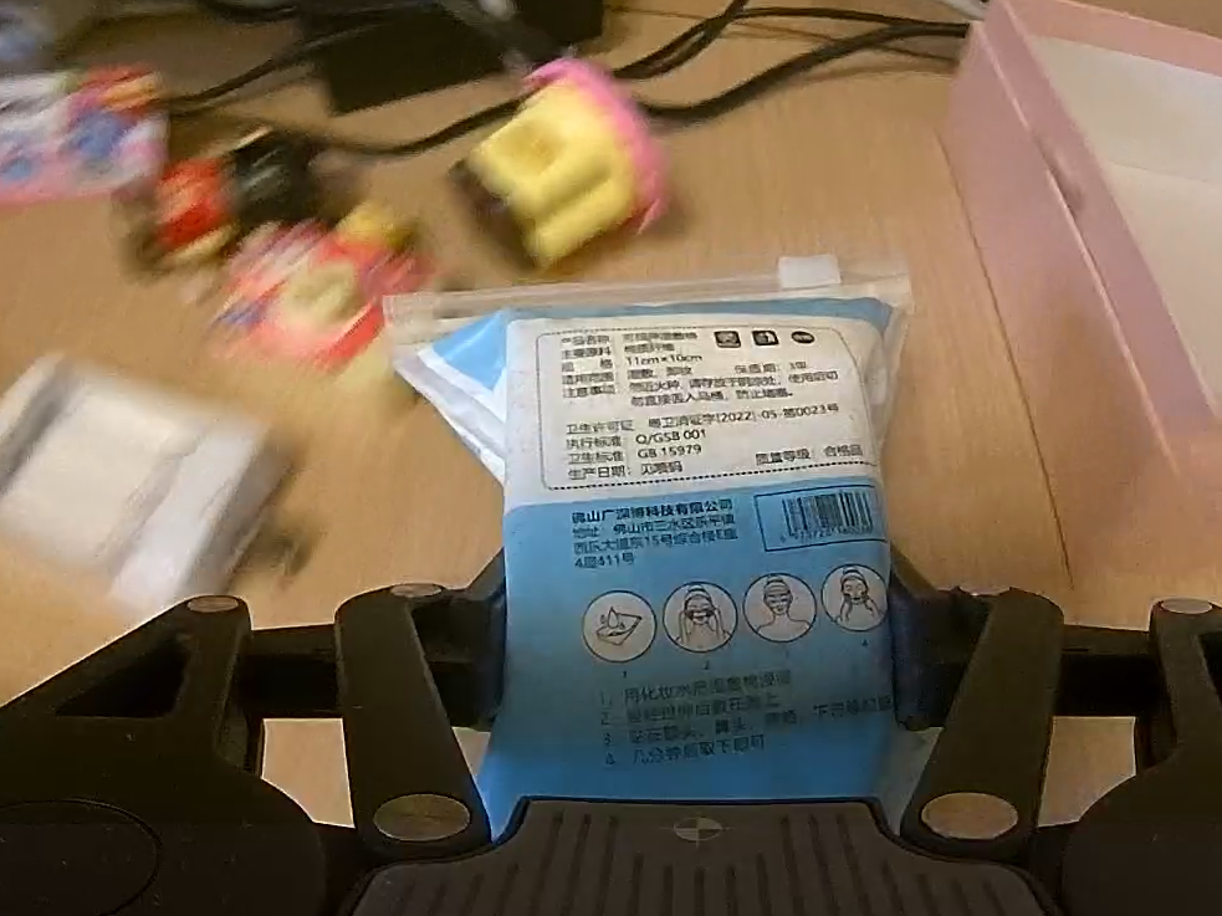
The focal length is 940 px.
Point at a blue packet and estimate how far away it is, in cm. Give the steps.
Position in the image: (691, 496)
Endpoints: (502, 556), (890, 556)
Size in the image = 890 - 502 = 388 px
Real size ~ 5.1 cm
Depth = focal length * real size / size in the image = 940 * 5.1 / 388 = 12.4 cm
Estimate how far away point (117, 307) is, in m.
0.24
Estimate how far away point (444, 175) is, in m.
0.29
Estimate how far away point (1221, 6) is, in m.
0.36
